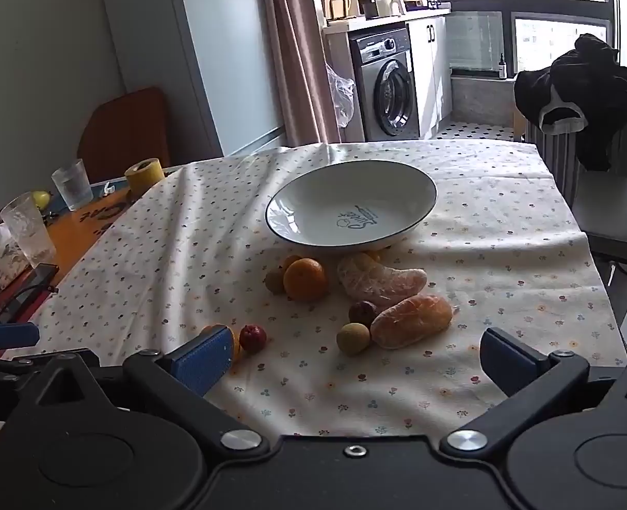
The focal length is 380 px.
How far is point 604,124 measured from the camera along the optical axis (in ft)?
2.980

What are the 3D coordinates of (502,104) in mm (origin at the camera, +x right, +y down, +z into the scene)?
(1384, -1115, 2444)

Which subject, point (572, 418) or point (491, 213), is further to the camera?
point (491, 213)

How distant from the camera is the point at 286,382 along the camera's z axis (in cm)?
30.9

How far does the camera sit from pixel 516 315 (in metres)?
0.306

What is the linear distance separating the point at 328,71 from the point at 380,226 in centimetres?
121.9

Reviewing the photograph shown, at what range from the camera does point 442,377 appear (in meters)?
0.278

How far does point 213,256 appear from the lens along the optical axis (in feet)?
1.600

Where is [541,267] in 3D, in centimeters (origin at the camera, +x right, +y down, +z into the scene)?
(22.9, 1.5, 34.2)

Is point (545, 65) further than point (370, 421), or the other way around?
point (545, 65)

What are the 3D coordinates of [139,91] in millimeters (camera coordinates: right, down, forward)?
(-677, -603, 1259)

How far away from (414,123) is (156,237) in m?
2.061

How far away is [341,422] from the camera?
268mm

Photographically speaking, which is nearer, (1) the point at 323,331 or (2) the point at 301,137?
(1) the point at 323,331

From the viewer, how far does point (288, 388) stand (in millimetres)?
304

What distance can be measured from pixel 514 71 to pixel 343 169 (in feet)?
8.636

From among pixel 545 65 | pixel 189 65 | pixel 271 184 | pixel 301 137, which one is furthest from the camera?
pixel 545 65

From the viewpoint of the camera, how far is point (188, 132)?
49.97 inches

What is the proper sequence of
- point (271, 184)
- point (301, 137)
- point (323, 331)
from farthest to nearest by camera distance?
1. point (301, 137)
2. point (271, 184)
3. point (323, 331)

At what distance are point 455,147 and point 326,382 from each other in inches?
19.27

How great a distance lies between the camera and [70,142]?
1277 millimetres

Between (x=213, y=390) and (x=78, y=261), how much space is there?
1.374ft

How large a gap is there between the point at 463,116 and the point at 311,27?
187.5 centimetres
